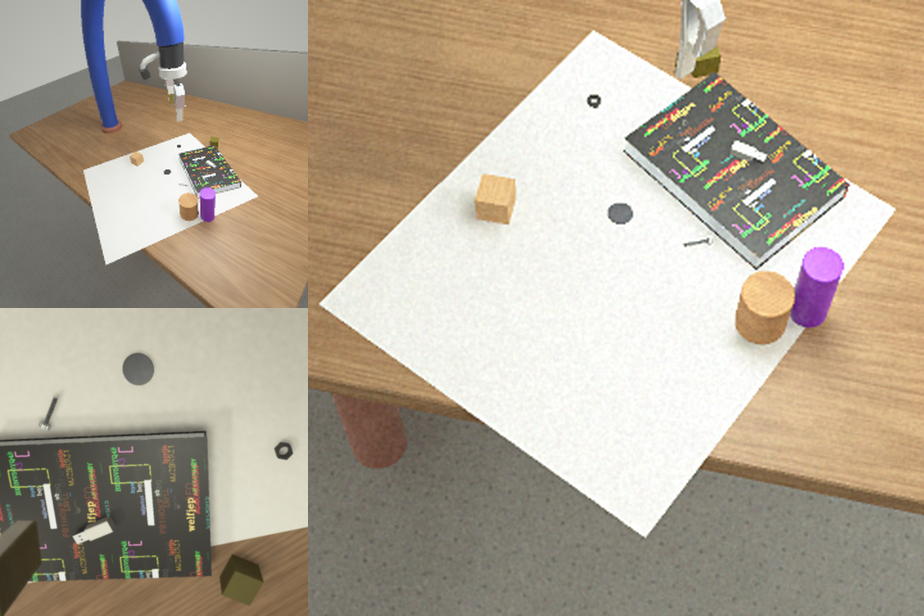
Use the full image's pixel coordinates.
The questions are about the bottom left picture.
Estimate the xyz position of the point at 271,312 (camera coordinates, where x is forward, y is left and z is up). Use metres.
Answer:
(0.263, -0.089, 0.112)

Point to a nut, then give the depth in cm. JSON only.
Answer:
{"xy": [288, 453], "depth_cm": 28.8}

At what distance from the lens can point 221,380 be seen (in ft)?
0.92

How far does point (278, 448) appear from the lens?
286mm

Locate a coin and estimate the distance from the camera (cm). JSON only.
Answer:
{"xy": [138, 369], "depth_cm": 28.3}

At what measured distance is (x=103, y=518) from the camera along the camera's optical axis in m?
0.30

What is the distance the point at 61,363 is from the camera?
11.44 inches

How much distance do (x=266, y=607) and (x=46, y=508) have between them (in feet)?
0.74

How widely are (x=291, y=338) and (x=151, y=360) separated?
4.30 inches

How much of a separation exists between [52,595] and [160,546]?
13.1 cm

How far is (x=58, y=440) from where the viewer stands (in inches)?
11.98

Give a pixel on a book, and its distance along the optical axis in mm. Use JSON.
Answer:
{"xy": [99, 487], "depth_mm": 295}

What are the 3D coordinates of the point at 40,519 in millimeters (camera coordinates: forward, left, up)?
(309, 95, -48)

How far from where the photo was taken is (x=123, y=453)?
284mm

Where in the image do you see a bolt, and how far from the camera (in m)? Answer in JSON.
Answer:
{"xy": [50, 411], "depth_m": 0.297}

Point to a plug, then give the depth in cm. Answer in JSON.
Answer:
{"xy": [95, 530], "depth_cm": 29.4}

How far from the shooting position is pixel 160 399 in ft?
0.95

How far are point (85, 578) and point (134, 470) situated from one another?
0.365 feet

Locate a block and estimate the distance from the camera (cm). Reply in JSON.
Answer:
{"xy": [240, 580], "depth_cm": 30.3}

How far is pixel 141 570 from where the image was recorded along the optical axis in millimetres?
314
